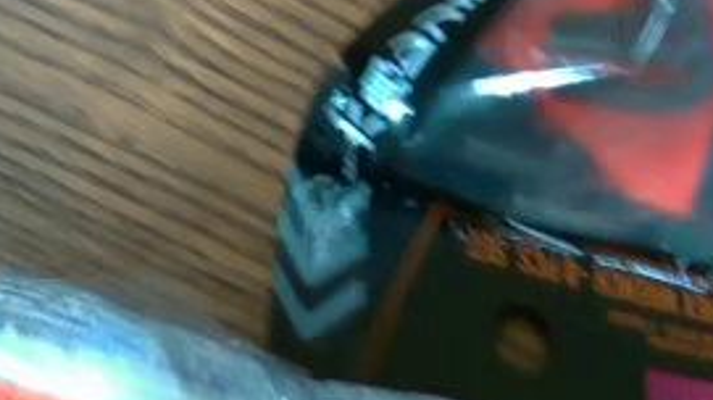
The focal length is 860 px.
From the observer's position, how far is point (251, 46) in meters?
0.12

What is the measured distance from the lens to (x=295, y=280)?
116 mm

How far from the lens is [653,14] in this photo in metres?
0.13

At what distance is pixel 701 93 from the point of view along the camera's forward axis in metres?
0.13

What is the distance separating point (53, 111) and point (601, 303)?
0.264 feet

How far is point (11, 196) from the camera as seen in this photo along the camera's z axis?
0.11 m

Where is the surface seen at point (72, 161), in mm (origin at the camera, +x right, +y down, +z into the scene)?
(-39, -5, 115)

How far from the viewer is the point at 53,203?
0.11 metres

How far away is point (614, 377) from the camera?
4.84 inches

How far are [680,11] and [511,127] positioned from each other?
0.102 feet

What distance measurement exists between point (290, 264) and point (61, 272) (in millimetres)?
32

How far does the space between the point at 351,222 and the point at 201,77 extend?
29 millimetres

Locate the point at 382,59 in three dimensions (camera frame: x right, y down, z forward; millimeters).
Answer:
(3, -18, 118)

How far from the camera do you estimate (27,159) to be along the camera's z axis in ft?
0.37

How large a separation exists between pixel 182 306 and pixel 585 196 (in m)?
0.06

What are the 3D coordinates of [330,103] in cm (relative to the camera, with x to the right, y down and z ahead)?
(-0.4, -1.3, 11.7)

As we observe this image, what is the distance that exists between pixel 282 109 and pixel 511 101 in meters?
0.03

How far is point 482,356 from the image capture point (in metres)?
0.12
